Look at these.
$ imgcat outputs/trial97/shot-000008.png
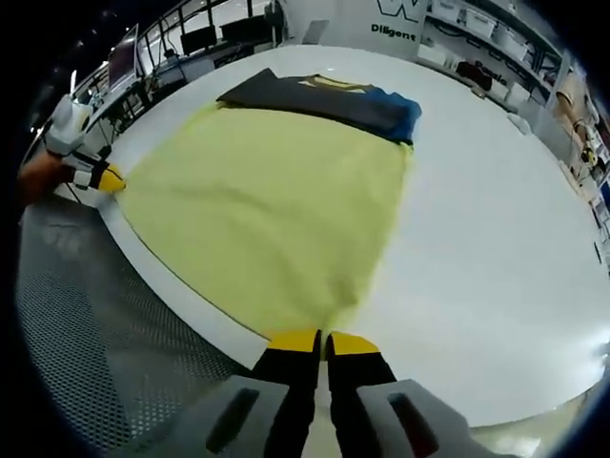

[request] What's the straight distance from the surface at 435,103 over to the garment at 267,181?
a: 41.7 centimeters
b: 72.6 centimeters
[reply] a: 41.7 centimeters
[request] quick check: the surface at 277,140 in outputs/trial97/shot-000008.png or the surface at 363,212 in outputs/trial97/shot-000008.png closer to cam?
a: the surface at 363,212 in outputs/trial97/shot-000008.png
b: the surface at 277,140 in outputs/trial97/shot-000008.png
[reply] a: the surface at 363,212 in outputs/trial97/shot-000008.png
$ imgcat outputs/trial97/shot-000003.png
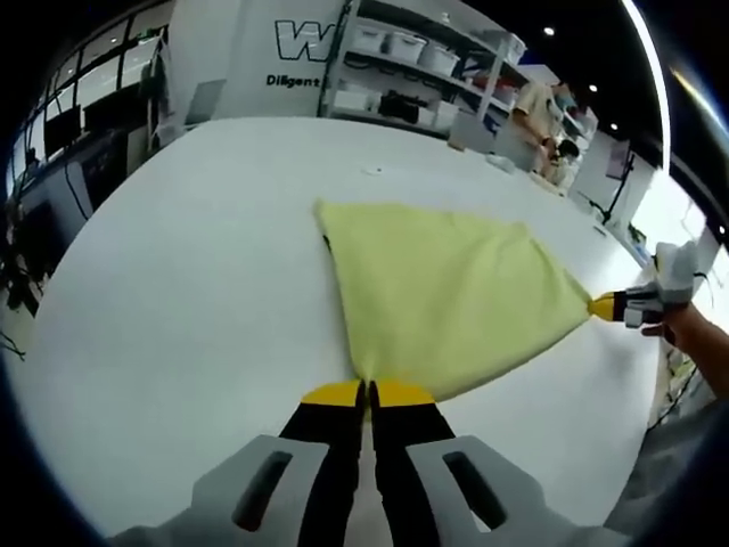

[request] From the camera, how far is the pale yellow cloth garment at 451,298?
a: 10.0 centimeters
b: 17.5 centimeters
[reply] b: 17.5 centimeters
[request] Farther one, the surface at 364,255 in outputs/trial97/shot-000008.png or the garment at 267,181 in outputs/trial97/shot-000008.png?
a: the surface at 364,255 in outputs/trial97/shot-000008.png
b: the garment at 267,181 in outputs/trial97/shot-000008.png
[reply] b: the garment at 267,181 in outputs/trial97/shot-000008.png
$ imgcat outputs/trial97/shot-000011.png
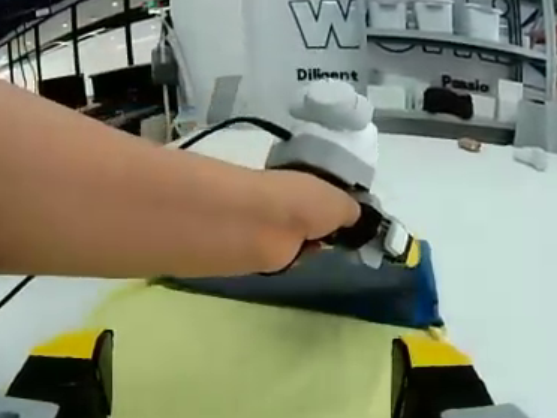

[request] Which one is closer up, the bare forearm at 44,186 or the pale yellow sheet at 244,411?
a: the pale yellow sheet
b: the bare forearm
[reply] b: the bare forearm
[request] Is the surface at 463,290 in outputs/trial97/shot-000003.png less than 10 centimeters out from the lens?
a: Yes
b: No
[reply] b: No
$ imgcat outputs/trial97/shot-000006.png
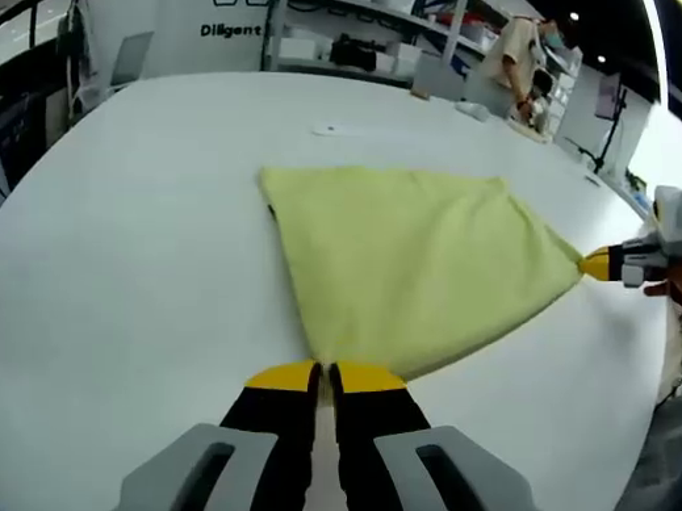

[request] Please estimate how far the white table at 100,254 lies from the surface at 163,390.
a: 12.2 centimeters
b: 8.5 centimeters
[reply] a: 12.2 centimeters
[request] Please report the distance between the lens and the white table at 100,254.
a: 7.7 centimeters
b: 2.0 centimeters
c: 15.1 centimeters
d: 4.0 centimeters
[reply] c: 15.1 centimeters
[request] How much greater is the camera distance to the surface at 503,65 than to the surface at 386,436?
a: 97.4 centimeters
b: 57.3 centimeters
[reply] a: 97.4 centimeters
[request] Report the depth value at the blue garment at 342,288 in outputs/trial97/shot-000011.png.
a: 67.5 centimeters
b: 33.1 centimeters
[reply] b: 33.1 centimeters
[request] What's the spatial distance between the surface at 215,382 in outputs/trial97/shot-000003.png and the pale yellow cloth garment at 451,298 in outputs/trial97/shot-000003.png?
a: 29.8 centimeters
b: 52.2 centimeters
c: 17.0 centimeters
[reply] c: 17.0 centimeters
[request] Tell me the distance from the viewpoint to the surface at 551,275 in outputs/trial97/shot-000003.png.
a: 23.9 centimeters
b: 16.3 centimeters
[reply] a: 23.9 centimeters
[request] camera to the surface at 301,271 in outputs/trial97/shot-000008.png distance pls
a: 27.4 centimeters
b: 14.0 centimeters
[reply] b: 14.0 centimeters
